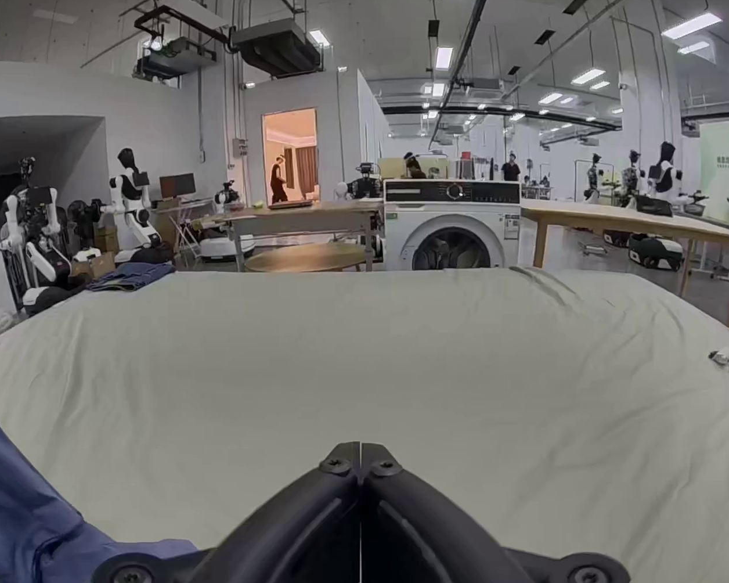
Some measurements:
The estimated depth of the spot at pixel (404, 79) from the camera is 7.36 metres.
From the lens, the spot at pixel (412, 40) is about 6.91 metres away.
The distance of the spot at pixel (87, 267) from the spot at pixel (604, 189) is about 7.77 metres.
